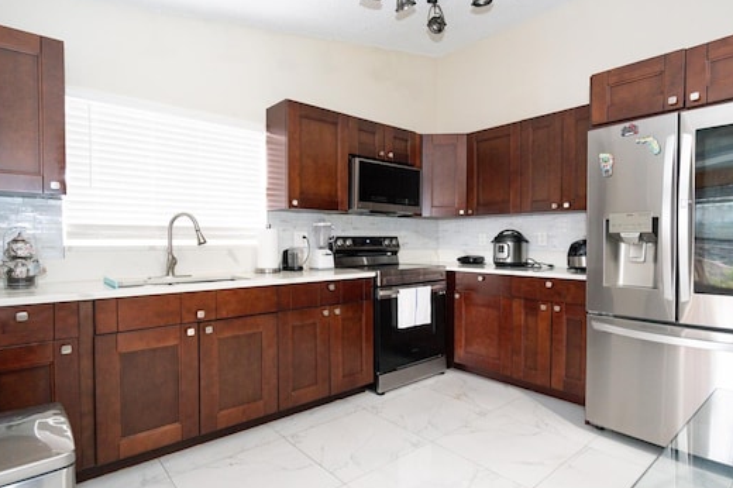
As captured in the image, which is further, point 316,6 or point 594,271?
point 316,6

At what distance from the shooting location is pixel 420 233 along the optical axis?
4256 millimetres

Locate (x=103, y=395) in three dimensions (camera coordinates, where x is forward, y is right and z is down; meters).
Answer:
(2.06, -1.30, 0.75)

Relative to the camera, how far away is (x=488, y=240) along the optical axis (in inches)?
154

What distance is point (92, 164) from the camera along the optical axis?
8.57 ft

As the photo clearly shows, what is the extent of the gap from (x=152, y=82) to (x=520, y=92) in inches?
118

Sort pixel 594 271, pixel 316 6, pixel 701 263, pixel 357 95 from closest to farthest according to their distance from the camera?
pixel 701 263 < pixel 594 271 < pixel 316 6 < pixel 357 95

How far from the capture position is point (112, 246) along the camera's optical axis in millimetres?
2628

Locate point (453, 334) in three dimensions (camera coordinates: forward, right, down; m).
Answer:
(3.57, 0.78, 0.82)

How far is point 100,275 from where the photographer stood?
2592 mm

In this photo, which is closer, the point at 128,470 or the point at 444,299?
the point at 128,470

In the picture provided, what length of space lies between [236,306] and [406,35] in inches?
113

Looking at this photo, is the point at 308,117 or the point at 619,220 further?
the point at 308,117

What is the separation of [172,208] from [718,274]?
3273mm

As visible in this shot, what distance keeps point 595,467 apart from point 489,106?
315 centimetres

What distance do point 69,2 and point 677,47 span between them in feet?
13.0

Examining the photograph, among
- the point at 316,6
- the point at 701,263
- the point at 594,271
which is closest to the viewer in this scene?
the point at 701,263

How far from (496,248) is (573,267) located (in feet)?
2.24

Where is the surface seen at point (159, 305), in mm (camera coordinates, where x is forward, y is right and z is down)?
(2205, -1092, 329)

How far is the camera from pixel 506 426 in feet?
8.23

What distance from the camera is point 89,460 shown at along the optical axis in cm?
202

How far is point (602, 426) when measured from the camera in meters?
2.39

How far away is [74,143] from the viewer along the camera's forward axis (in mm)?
2558
